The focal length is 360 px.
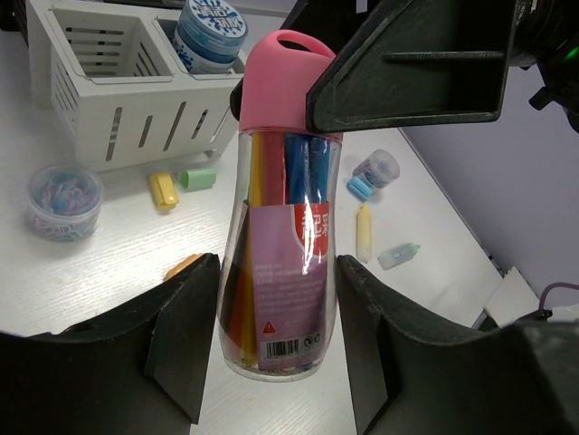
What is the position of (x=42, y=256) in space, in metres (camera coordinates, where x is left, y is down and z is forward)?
(0.226, 0.030, 0.317)

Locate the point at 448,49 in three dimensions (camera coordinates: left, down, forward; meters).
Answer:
(-0.058, -0.065, 0.131)

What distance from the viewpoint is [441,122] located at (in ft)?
0.43

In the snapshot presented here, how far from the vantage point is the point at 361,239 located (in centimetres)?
54.1

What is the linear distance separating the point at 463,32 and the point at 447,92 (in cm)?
2.3

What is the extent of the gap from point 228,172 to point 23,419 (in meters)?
0.44

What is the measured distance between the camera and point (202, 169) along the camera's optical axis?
1.404 feet

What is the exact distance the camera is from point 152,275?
0.36m

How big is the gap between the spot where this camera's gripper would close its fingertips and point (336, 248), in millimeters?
371

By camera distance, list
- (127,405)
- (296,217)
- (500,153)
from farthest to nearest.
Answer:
(500,153) → (296,217) → (127,405)

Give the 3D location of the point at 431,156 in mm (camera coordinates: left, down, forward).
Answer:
(-316, -150, 800)

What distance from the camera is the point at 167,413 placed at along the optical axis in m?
0.09

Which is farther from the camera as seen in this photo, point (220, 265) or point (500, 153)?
point (500, 153)

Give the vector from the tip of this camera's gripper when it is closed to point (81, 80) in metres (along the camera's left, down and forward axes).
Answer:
(0.157, -0.126, 0.121)

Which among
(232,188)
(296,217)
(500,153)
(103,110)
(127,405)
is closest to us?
(127,405)

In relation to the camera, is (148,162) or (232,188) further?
(232,188)

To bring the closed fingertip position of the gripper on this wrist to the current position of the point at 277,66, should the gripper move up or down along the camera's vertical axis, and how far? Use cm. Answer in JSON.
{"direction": "up", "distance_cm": 7.2}

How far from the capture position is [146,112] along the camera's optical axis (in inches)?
12.64

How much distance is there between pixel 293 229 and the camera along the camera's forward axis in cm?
12.6

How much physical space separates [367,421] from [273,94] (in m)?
0.11

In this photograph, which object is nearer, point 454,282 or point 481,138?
point 454,282

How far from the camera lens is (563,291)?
0.71m

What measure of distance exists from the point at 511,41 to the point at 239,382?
0.35 metres

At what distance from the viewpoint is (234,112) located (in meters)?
0.16

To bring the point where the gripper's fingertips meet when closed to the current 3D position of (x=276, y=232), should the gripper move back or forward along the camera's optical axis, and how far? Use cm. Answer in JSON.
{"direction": "back", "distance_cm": 2.3}

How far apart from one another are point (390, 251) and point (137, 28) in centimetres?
44.4

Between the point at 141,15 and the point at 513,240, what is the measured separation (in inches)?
30.21
